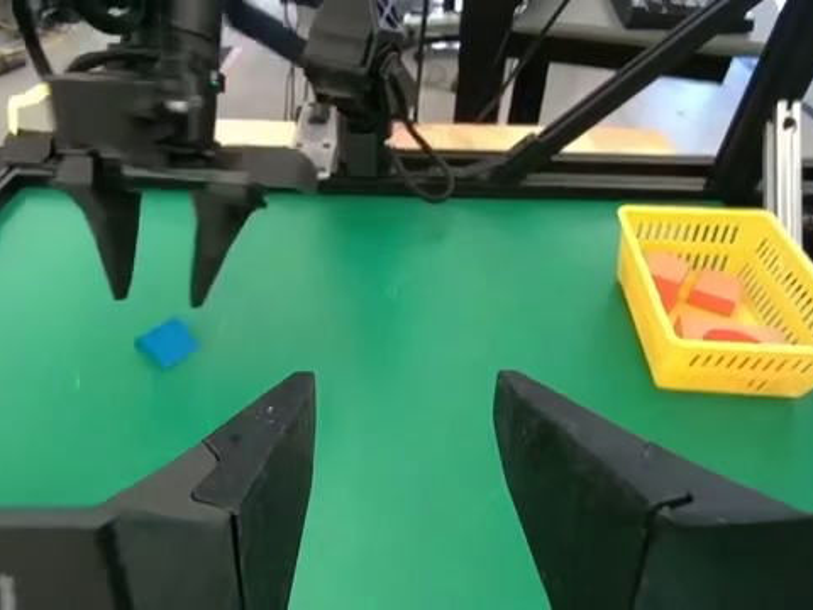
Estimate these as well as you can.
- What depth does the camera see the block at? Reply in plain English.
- Depth: 39.6 centimetres.
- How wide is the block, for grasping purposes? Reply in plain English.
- Just about 3.5 centimetres.
